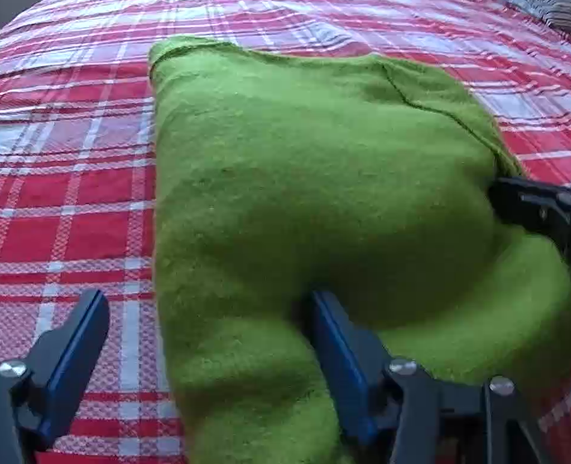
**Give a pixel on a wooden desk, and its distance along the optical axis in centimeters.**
Not in frame

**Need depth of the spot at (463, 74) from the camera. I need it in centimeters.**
35.1 cm

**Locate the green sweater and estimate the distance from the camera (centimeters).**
(305, 183), 12.8 cm

